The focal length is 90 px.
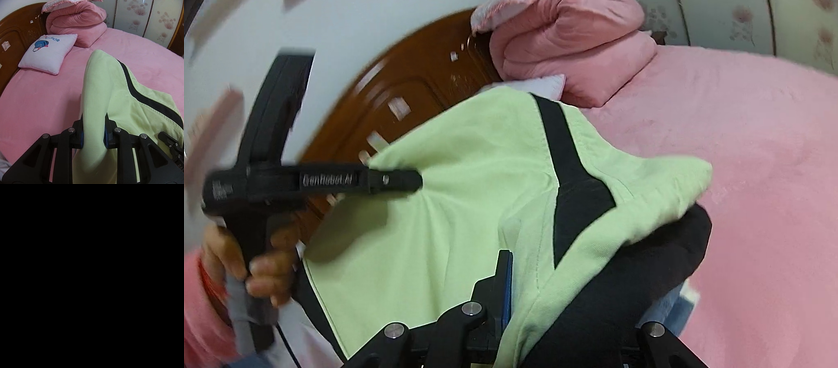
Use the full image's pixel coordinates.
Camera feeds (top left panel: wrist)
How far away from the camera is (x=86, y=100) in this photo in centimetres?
10.4

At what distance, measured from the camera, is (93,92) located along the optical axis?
0.110 metres

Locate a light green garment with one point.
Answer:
(101, 88)

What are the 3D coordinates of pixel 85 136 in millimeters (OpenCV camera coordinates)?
(-7, 46, 81)

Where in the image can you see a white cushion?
(47, 52)

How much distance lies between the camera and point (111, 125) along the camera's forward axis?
0.089 meters

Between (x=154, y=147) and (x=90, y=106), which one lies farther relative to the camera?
(x=90, y=106)

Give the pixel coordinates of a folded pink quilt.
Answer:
(77, 27)

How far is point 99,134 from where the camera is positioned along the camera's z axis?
0.083 meters

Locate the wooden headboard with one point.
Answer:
[5, 42]

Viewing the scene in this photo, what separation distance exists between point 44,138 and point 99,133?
2.20 inches

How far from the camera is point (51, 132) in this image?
1.194 feet

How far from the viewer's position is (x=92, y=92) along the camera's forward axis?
0.110m

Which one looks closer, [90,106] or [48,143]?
[48,143]

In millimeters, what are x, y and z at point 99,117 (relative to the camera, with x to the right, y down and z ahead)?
(9, 28, 95)

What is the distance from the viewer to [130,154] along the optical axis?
46 millimetres

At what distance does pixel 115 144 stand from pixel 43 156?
0.207 feet

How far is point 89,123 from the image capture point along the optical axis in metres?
0.088

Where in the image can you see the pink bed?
(40, 92)

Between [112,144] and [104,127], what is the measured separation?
25 mm
